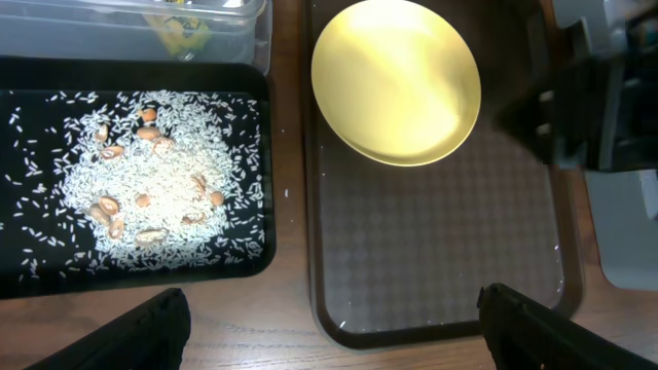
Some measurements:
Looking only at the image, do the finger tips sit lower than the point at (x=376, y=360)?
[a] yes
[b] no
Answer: [b]
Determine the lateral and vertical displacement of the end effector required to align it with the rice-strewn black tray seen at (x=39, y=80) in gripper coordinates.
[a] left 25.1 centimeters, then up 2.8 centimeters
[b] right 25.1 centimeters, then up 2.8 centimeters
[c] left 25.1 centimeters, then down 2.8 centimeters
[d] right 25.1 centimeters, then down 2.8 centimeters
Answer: [a]
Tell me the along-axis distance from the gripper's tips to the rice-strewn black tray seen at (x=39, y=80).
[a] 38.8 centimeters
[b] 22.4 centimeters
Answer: [b]
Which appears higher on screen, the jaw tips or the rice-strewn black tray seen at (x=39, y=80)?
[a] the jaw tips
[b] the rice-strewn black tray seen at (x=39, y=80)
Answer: [b]
